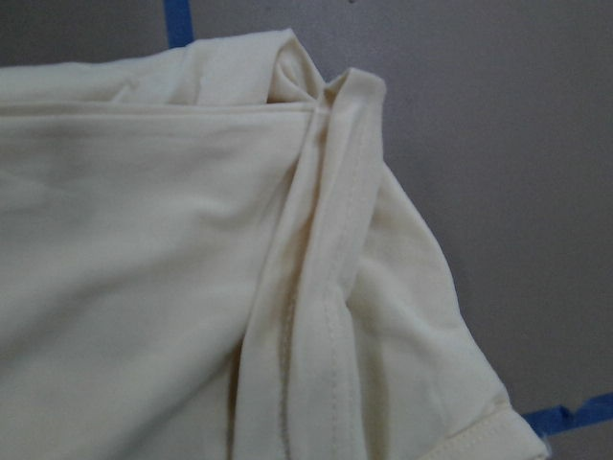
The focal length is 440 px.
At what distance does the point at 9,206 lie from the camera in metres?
0.15

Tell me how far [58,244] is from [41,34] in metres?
0.08

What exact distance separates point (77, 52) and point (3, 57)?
2.6 cm

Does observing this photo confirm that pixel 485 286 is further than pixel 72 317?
Yes

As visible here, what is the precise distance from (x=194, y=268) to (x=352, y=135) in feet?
0.23

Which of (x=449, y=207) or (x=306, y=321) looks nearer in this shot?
(x=306, y=321)

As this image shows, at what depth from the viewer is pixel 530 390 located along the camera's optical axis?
0.18 metres

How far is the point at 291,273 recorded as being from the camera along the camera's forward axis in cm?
15.4

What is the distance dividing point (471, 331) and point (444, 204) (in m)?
0.05

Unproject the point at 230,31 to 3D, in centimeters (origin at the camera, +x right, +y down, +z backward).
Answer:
(-3.2, -8.1, -18.2)

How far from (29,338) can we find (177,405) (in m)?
0.05

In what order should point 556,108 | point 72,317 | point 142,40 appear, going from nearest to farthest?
1. point 72,317
2. point 142,40
3. point 556,108

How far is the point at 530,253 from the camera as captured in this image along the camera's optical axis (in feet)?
0.61

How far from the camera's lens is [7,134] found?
144mm

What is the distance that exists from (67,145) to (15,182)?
0.02 m

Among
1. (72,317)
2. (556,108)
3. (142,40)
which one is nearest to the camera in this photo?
(72,317)

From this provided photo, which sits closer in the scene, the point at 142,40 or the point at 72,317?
the point at 72,317

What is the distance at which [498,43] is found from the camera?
20.5 centimetres

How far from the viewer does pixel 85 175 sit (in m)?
0.15

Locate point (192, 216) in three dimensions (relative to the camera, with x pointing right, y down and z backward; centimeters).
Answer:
(-4.0, -0.4, -15.3)

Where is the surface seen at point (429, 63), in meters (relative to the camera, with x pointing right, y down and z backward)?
(0.054, -0.073, -0.196)

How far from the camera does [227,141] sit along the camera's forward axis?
0.15 meters

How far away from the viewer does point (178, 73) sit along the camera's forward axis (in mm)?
159
